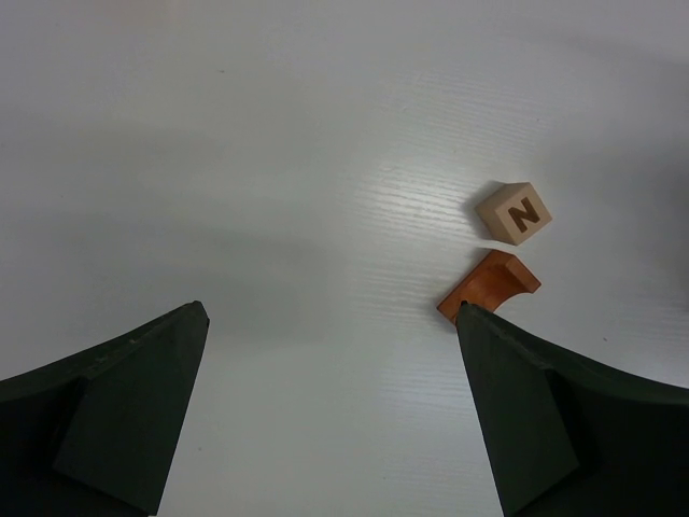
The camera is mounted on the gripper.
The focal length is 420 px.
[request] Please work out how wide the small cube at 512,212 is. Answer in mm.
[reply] roughly 37 millimeters
